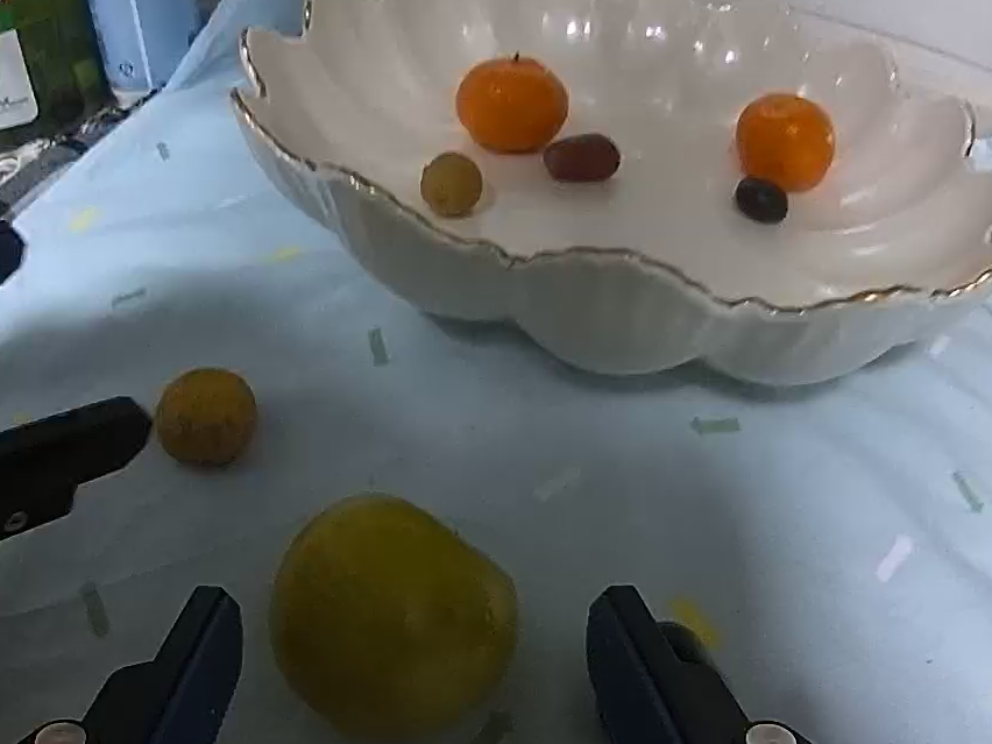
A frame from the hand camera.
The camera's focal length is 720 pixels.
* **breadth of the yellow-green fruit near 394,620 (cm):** 4.4
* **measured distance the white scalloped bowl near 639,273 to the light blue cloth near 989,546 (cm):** 14.4
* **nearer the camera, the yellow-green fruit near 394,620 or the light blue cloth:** yellow-green fruit
